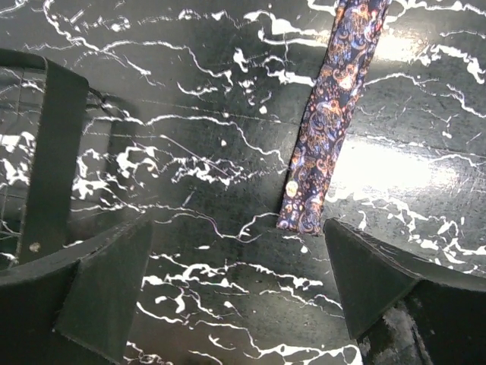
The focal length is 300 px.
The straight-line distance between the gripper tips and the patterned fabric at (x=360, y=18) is two hundred twenty-eight millimetres.
